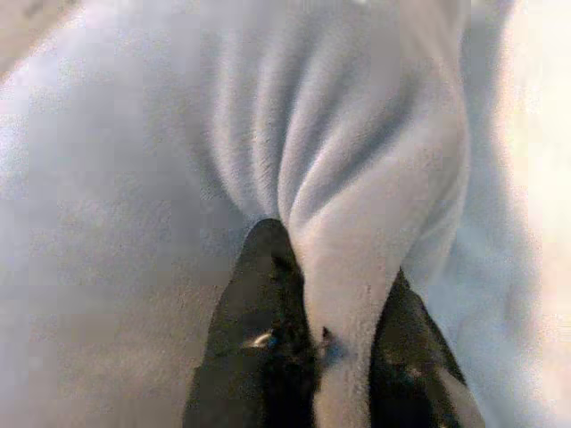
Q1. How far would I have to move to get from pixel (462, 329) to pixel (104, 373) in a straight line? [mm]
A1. ~131 millimetres

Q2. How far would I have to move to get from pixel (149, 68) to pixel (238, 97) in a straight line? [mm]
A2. ~26 millimetres

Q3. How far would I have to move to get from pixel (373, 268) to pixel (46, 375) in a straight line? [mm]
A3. ~78 millimetres

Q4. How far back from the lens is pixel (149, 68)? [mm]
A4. ~95 millimetres

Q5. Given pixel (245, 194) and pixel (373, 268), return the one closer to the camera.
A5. pixel (373, 268)

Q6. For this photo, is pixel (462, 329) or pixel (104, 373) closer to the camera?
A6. pixel (104, 373)

